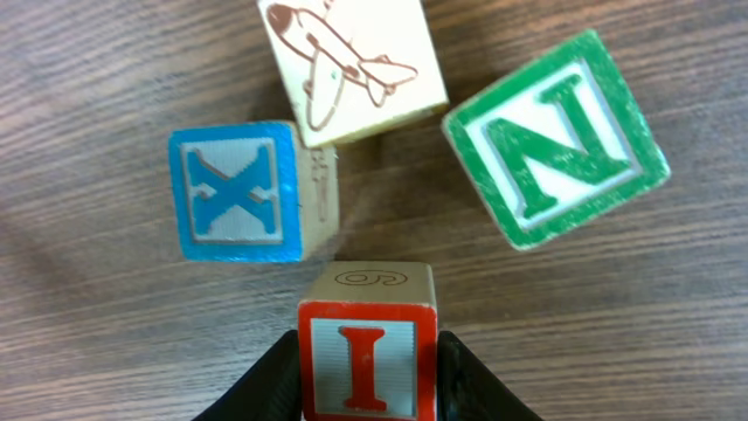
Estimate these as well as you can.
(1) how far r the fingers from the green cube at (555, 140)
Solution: 6.4cm
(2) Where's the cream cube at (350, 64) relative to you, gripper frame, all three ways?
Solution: left: 0.4cm, up: 6.6cm, forward: 0.4cm
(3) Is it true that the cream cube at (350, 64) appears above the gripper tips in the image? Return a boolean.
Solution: true
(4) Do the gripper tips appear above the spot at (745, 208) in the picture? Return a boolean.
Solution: false
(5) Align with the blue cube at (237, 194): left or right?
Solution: left
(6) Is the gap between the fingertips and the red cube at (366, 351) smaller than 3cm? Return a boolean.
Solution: true
